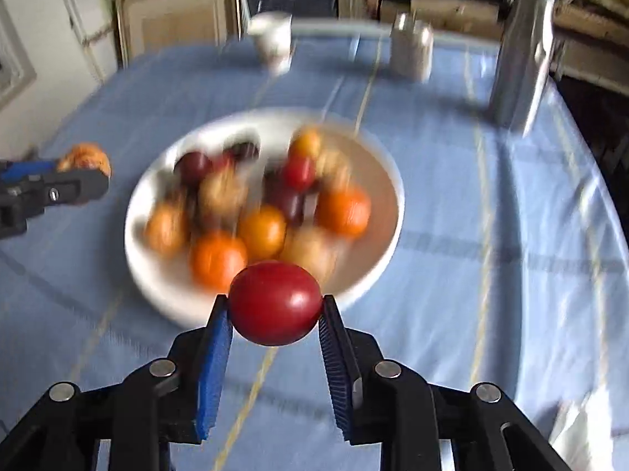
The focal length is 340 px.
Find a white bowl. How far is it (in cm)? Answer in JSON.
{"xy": [377, 175], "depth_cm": 31.5}
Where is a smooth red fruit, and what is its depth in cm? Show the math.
Location: (276, 301)
Endpoints: (227, 303), (323, 303)
Span in the image = 323 - 227 = 96 px
Actual span ~ 3.3 cm
Distance = focal length * actual span / span in the image = 340 * 3.3 / 96 = 11.7 cm
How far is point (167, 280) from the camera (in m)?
0.278
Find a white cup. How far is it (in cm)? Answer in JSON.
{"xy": [272, 39], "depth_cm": 49.5}
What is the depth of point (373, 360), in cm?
8.0
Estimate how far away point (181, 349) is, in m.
0.086
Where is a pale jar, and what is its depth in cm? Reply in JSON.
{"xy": [411, 48], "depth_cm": 41.9}
